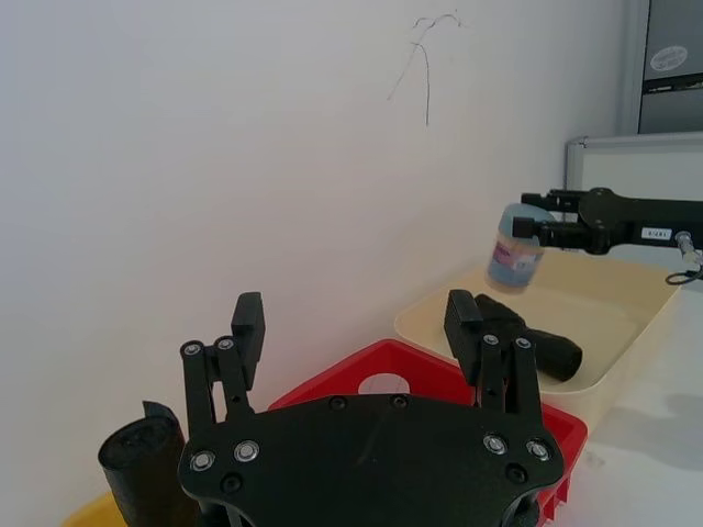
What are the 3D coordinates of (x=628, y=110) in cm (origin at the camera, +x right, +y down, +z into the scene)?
(62.1, -34.5, 95.4)

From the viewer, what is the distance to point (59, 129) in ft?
1.10

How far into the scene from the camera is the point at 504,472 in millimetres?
101

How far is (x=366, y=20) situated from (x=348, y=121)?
0.12 m

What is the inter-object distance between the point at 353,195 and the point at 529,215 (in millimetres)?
228

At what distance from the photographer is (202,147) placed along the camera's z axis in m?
0.41

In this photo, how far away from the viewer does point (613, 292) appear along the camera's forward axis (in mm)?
717

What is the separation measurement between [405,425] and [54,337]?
35.2 centimetres

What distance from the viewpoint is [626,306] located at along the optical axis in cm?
70.5

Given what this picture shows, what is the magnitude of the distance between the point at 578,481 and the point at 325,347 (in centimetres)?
31.7

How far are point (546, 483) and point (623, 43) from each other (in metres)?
1.13

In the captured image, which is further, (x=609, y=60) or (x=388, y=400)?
(x=609, y=60)

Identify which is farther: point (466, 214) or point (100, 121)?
point (466, 214)

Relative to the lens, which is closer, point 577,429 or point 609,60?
point 577,429

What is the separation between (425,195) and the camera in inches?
25.87

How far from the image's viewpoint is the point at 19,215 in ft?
1.07

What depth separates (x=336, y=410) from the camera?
0.391 ft

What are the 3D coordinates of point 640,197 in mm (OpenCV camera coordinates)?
(551, -129, 812)

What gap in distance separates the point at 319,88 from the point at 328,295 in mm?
251

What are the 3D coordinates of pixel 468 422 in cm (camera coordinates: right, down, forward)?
(3.2, 4.2, 11.5)

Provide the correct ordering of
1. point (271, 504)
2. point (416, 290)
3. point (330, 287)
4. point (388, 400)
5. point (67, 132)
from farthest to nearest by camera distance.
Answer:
point (416, 290), point (330, 287), point (67, 132), point (388, 400), point (271, 504)

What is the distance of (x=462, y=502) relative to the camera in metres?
0.10

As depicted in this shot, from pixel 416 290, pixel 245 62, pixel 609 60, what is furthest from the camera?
pixel 609 60
